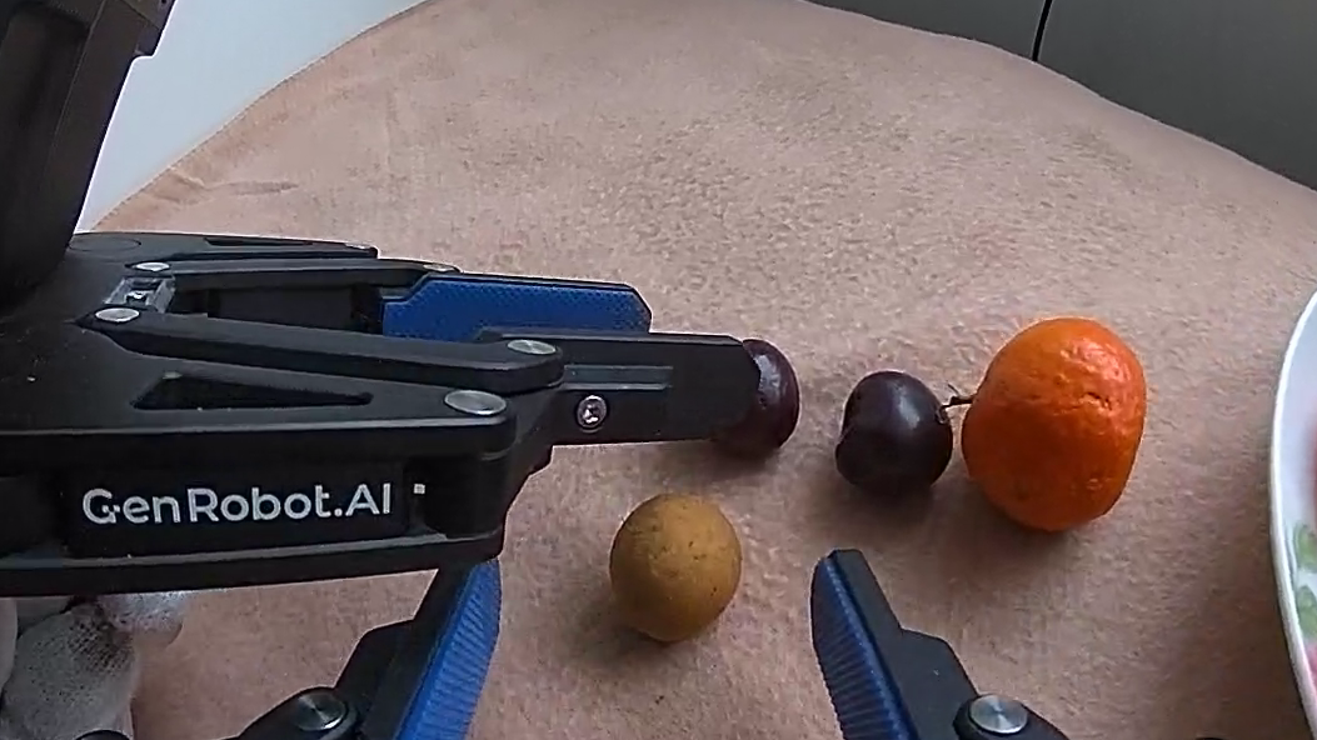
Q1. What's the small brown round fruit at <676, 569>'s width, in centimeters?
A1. 2.5cm

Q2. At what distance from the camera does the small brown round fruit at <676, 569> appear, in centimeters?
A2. 13.4cm

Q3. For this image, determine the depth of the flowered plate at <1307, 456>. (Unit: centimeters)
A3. 10.7cm

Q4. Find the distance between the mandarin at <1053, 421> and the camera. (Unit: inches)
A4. 4.7in

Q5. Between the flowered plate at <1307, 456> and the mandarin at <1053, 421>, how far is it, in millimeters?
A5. 58mm

